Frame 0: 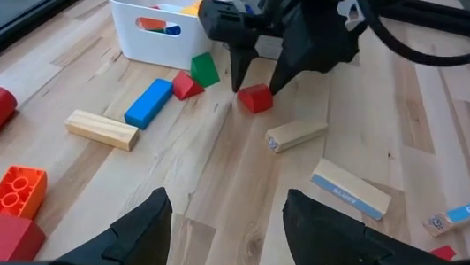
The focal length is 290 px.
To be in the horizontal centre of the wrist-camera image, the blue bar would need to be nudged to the right.
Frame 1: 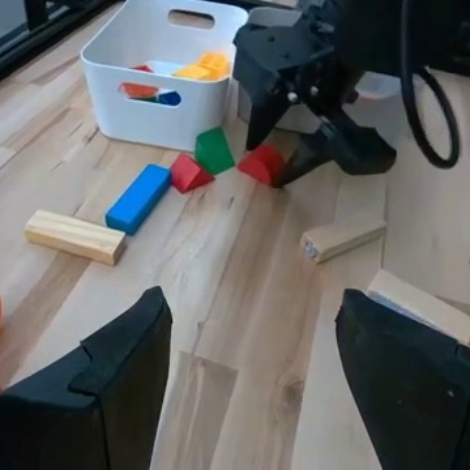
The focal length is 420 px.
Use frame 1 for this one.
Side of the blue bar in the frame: left.
